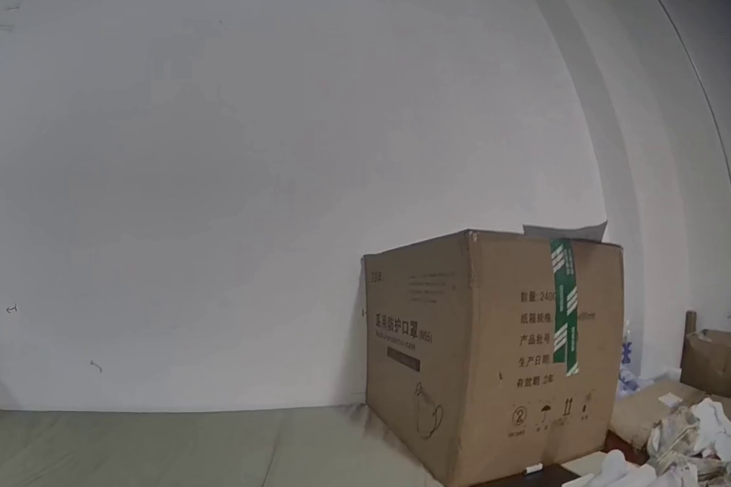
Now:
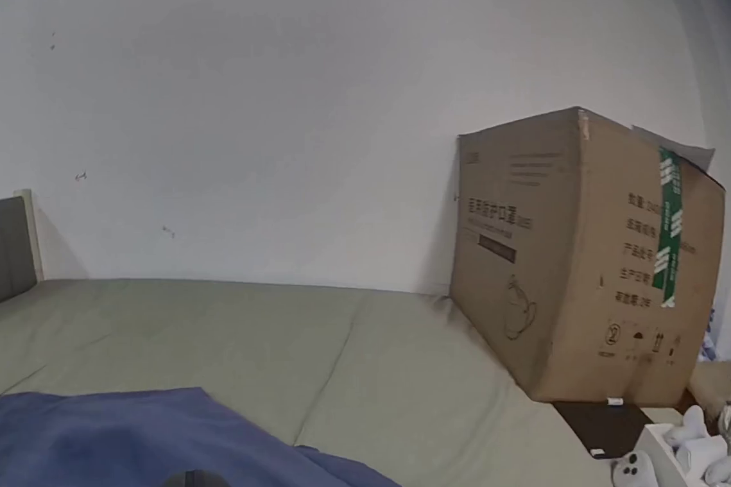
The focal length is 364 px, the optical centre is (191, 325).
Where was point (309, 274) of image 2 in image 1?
[231, 400]
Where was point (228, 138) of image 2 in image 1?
[150, 276]
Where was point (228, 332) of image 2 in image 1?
[158, 466]
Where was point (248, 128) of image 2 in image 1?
[169, 265]
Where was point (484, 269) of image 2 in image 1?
[394, 377]
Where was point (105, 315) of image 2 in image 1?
[39, 451]
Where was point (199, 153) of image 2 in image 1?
[123, 290]
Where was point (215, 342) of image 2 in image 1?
[147, 478]
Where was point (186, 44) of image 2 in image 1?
[113, 183]
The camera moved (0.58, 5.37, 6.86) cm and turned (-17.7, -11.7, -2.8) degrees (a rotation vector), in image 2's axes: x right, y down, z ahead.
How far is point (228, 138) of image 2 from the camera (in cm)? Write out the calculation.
Match in image 1: (150, 276)
Lens distortion: too large to triangulate
Estimated depth ≈ 103.0 cm
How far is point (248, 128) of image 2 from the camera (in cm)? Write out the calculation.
Match in image 1: (169, 265)
Lens distortion: too large to triangulate
Estimated depth ≈ 99.9 cm
